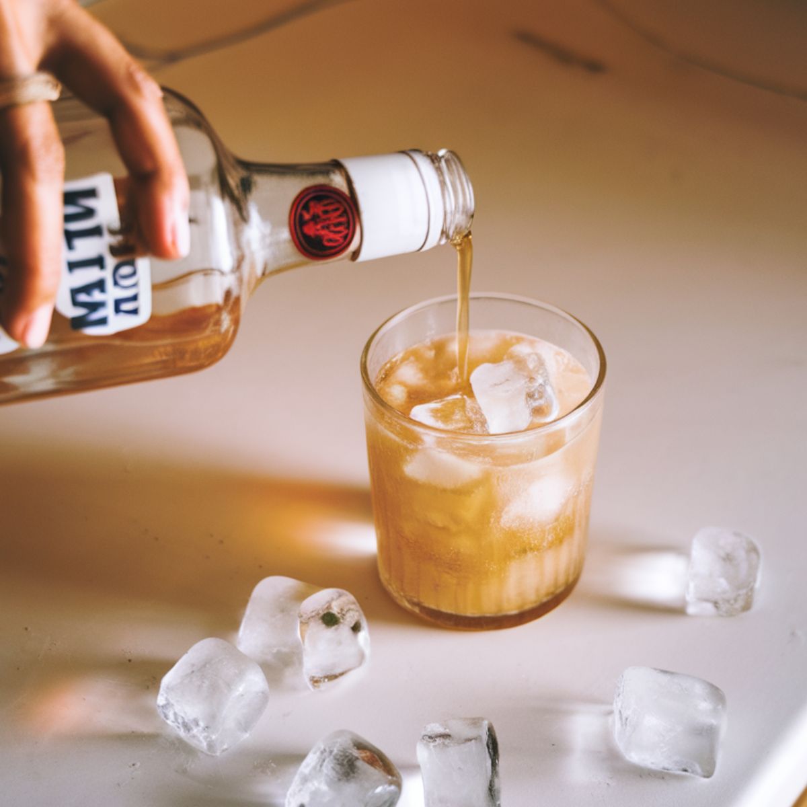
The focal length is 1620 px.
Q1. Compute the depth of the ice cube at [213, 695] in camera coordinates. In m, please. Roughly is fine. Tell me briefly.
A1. That's 0.51 m.

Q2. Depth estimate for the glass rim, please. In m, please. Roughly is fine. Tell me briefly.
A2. Roughly 0.50 m.

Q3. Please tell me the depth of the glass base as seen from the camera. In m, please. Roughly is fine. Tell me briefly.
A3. It's roughly 0.55 m from the lens.

